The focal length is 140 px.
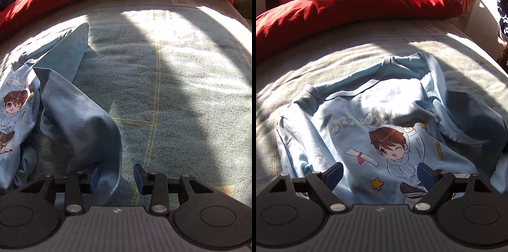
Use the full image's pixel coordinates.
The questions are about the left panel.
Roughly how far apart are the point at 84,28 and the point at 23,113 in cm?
19.6

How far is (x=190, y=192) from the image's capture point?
68 mm

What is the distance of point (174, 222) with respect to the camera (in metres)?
0.048

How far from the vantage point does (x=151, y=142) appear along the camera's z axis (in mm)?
182

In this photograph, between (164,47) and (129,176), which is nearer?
(129,176)

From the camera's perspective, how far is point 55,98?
14.0 centimetres

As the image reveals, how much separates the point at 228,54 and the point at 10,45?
82.2 centimetres

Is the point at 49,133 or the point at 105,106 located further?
the point at 105,106

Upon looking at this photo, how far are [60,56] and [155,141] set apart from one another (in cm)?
20.1

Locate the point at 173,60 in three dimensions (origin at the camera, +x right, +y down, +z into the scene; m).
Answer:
(0.081, -0.111, 0.216)

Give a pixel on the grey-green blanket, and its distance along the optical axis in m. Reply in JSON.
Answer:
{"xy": [180, 97], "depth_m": 0.194}

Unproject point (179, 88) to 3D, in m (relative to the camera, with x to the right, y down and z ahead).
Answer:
(0.080, -0.056, 0.198)

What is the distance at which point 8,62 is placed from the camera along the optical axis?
366 mm

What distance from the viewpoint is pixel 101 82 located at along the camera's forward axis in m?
0.222

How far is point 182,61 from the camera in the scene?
0.213 m

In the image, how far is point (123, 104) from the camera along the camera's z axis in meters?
0.205

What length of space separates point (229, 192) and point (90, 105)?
203 mm

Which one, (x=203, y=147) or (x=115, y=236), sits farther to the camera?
(x=203, y=147)
